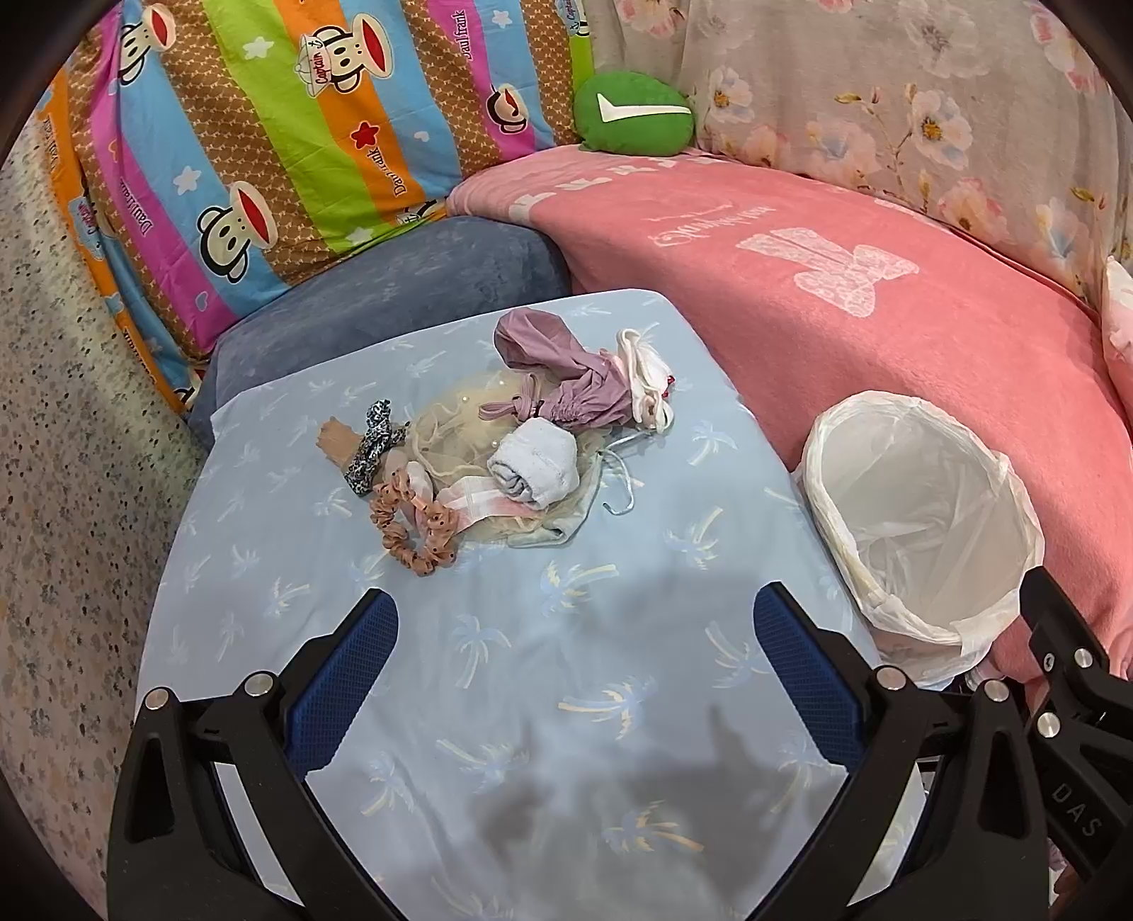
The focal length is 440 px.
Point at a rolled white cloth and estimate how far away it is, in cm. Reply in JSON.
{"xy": [534, 463], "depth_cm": 28.6}
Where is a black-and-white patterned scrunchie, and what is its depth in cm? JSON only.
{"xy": [371, 447], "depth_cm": 35.4}
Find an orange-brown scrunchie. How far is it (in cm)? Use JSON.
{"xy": [416, 527], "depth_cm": 32.0}
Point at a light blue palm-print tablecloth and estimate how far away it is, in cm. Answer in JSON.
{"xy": [496, 679], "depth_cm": 24.8}
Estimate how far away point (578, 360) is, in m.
0.340
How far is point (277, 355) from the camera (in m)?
0.593
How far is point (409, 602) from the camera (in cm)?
28.9
